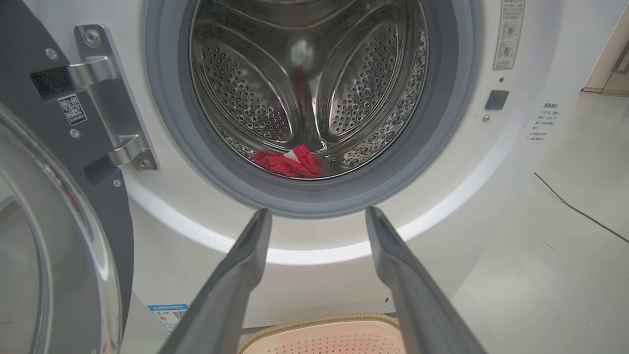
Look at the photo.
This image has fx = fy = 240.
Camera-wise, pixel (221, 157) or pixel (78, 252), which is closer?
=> pixel (78, 252)
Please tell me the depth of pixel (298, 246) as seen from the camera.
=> 13.0 inches
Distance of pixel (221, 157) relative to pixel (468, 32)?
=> 10.4 inches
